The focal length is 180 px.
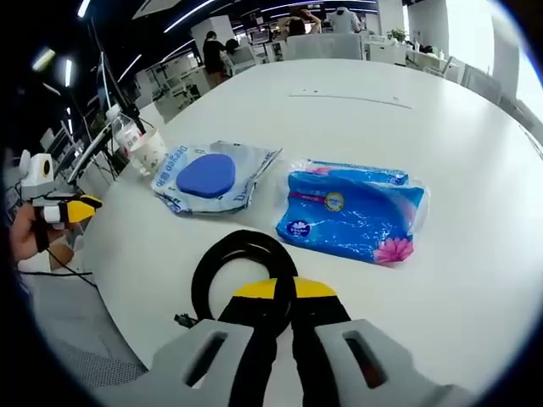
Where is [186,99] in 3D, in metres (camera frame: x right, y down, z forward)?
(-2.357, -2.492, 3.558)

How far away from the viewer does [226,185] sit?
0.212 meters

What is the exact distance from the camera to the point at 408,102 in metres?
0.296

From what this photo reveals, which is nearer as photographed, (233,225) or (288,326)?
(288,326)

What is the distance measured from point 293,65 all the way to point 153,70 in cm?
503.6

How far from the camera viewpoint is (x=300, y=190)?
0.173 meters

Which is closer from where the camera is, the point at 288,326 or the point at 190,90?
the point at 288,326

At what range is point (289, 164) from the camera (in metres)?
0.229

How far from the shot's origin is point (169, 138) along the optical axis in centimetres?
40.9

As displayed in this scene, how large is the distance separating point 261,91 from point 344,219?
0.468 m

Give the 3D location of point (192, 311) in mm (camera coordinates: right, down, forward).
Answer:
(-86, 111, 134)

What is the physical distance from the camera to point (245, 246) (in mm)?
164

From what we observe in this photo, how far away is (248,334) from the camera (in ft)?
0.175

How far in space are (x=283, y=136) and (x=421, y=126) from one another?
258mm

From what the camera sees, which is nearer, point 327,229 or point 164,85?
point 327,229

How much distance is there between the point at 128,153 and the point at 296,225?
35.3 centimetres

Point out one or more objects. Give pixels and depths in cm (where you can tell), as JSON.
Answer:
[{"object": "blue tissue pack", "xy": [352, 212], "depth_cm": 16.0}, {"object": "coiled black cable", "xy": [229, 275]}, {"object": "white table", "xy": [442, 135]}]

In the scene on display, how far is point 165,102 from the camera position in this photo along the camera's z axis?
3483 mm
